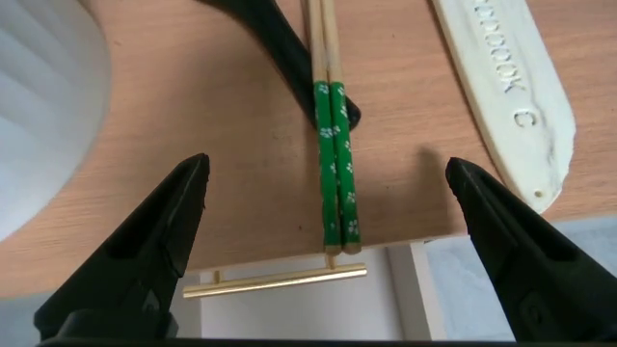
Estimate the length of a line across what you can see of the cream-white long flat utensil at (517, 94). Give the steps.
Physical size ≈ 4.7 cm
Edge pixels: (472, 112), (559, 79)
Size in pixels = √((559 - 472)² + (112 - 79)²) = 93 px
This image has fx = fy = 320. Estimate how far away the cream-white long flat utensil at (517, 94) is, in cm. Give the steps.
Distance from the camera = focal length · physical size / size in pixels = 320 · 4.7 / 93 = 16.2 cm
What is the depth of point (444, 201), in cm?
15.1
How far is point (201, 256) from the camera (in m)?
0.151
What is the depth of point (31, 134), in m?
0.134
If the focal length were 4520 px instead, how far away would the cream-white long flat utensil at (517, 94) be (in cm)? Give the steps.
Distance from the camera = focal length · physical size / size in pixels = 4520 · 4.7 / 93 = 228.4 cm
